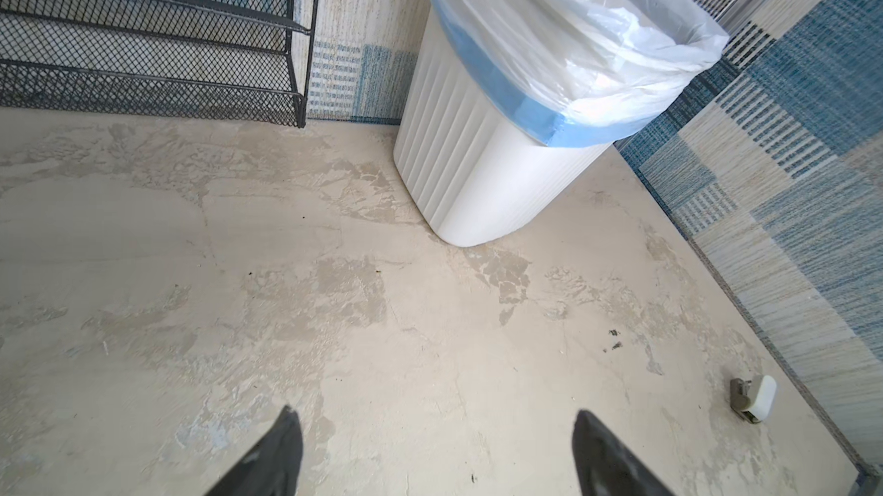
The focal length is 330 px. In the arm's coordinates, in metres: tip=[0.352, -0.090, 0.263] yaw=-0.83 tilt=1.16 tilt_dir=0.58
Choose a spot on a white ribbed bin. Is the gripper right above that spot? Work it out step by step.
White ribbed bin: pixel (480, 175)
Spot straight below the gripper: (329, 485)
Offset right in the image ≈ 0.092 m
Offset up in the image ≈ 0.243 m
Image right, in the arm's axes = (cos(yaw), sin(yaw)) = (cos(-0.83), sin(-0.83)) = (0.675, -0.738)
Image up, in the arm's axes = (-sin(yaw), cos(yaw)) = (0.738, 0.675)
Move = offset right × image right + offset up × image up = 0.092 × (0.675, -0.738) + 0.243 × (0.738, 0.675) = (0.241, 0.096) m
Target = tip + move = (0.352, -0.090) + (0.241, 0.096) = (0.593, 0.006) m
Distance to move = √(0.241² + 0.096²) = 0.259 m
Lined up (within 0.02 m)? 0.259 ≥ 0.02, so no
